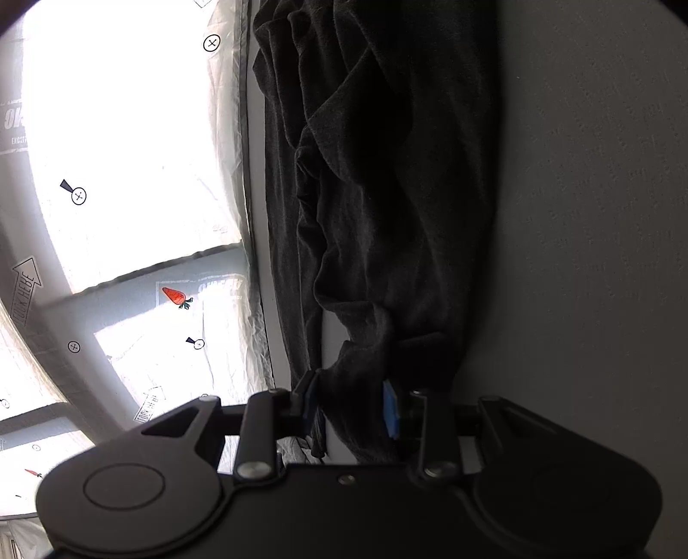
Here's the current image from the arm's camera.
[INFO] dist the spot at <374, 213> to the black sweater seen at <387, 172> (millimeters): 25
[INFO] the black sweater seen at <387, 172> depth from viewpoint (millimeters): 171
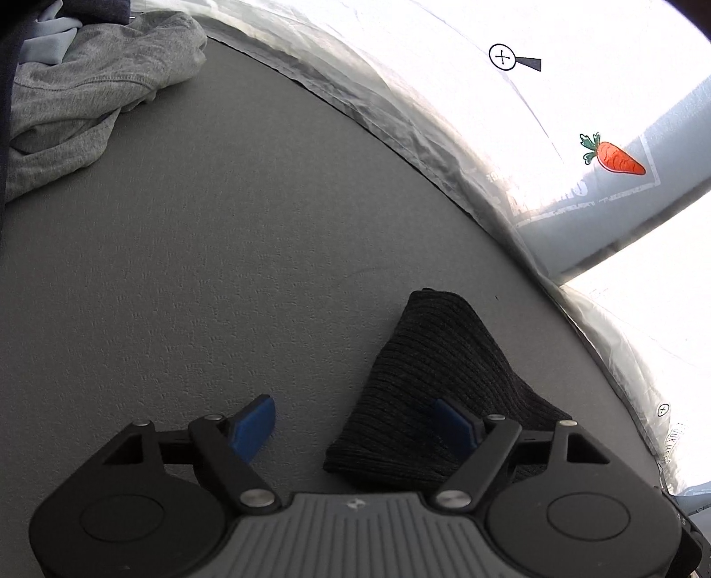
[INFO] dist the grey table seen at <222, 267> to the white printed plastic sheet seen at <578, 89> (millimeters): 327
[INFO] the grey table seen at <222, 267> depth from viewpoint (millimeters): 176
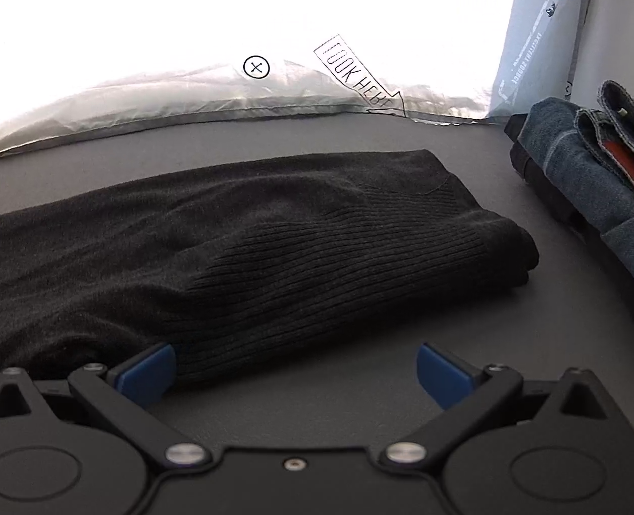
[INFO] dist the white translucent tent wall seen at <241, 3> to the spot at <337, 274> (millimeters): 306
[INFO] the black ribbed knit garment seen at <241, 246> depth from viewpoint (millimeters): 192
